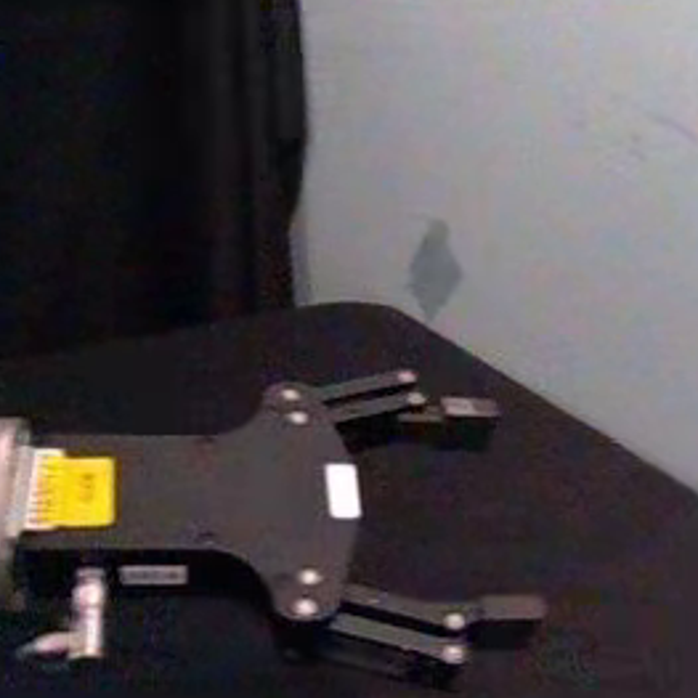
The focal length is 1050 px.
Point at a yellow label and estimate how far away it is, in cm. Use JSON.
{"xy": [70, 484], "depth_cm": 30.0}
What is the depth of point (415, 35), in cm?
70.3
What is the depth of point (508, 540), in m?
0.529
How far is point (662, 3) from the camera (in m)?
0.513
